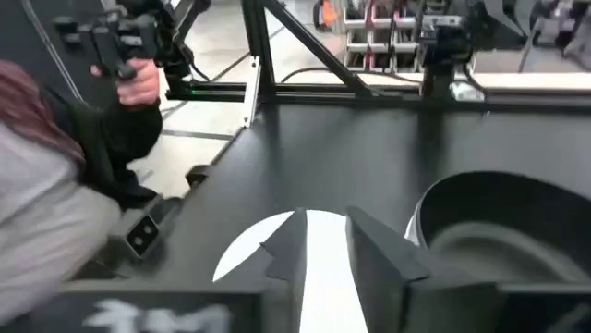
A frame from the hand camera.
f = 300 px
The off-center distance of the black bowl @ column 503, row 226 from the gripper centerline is 17.7 centimetres right.
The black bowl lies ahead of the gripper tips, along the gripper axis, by 13.9 centimetres.
